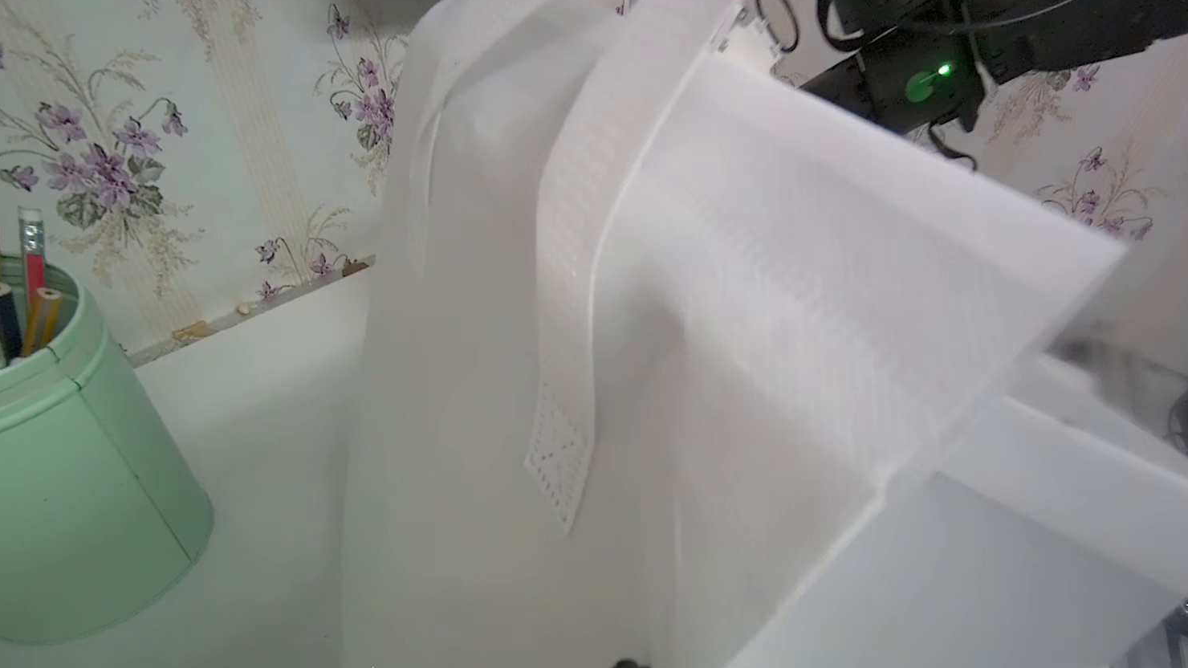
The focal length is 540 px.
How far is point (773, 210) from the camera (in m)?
0.083
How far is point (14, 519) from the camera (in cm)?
23.0
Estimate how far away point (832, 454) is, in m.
0.061
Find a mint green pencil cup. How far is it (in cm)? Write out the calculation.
Position in the image: (53, 505)
Endpoints: (54, 266), (54, 641)
Apparent size = 641 − 266 = 375 px
Physical size ≈ 17.8 cm
Distance = focal length × physical size ÷ apparent size = 540 × 17.8 ÷ 375 = 25.6 cm
